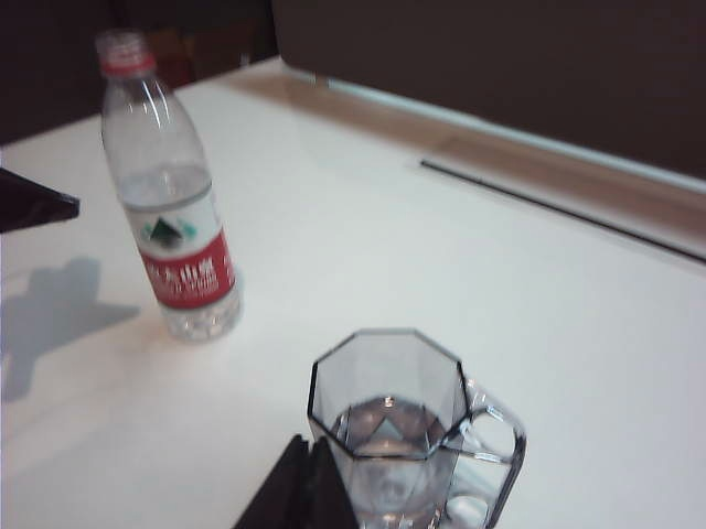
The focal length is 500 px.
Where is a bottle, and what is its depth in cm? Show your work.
Position in the image: (156, 159)
Edges: (118, 196), (207, 170)
Apparent size = sqrt((207 - 118)^2 + (196 - 170)^2) = 93 px
Real size: about 6.0 cm
Distance from the camera = focal length * real size / apparent size = 500 * 6.0 / 93 = 32.3 cm
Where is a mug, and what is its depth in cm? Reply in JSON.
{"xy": [395, 407], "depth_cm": 31.2}
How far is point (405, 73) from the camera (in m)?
0.770
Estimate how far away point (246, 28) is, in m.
2.982
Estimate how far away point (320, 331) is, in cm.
42.6
